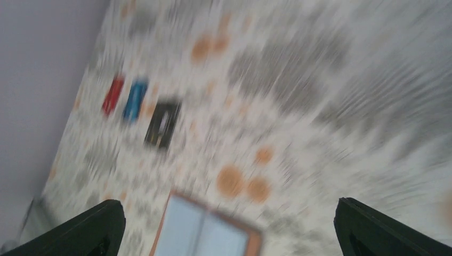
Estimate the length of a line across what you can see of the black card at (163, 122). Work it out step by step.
Physical size ≈ 8.0 cm
Endpoints: (155, 147), (170, 101)
Size in the image = √((170 − 155)² + (147 − 101)²) = 48 px
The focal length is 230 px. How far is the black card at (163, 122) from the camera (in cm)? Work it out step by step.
Distance from the camera = focal length × physical size ÷ size in the image = 230 × 8.0 ÷ 48 = 38.3 cm
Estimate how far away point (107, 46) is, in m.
0.605
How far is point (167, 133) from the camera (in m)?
0.373
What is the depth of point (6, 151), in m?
0.602
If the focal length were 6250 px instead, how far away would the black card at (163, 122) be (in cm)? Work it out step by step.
Distance from the camera = focal length × physical size ÷ size in the image = 6250 × 8.0 ÷ 48 = 1041.7 cm
